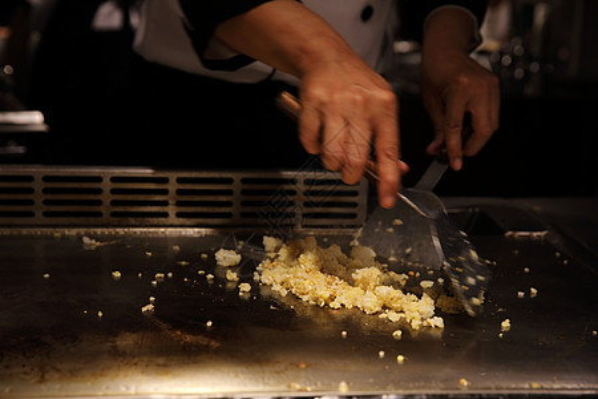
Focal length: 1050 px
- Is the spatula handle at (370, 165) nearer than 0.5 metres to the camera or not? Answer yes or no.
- No.
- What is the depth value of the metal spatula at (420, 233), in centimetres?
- Approx. 95.4 centimetres.
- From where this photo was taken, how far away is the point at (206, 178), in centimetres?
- Approx. 102.3 centimetres.
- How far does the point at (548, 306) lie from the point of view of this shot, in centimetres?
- Approx. 86.9 centimetres.
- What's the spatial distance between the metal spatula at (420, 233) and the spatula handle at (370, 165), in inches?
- Approx. 4.5 inches.
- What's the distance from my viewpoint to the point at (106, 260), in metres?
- Approx. 0.940 metres.
